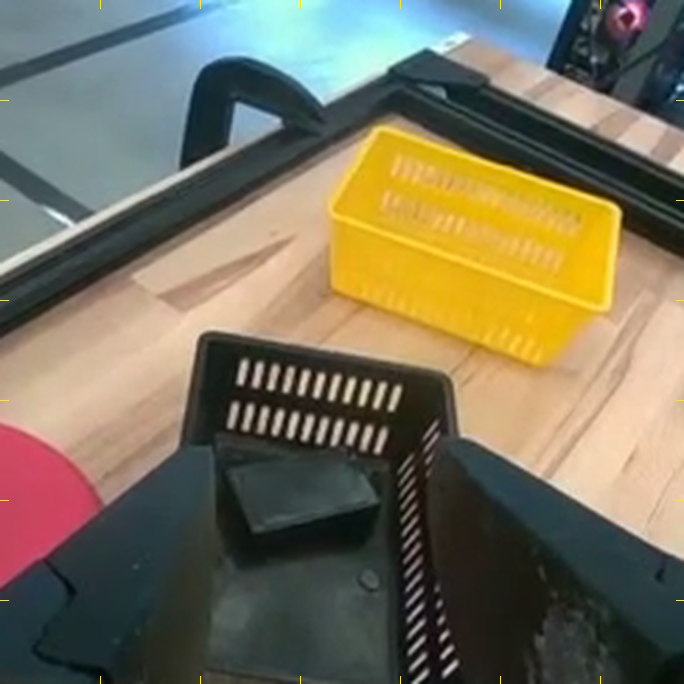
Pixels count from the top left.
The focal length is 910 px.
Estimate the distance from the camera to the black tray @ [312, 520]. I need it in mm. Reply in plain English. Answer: I'd say 378 mm.
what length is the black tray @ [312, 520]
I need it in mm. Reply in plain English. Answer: It's about 60 mm long.
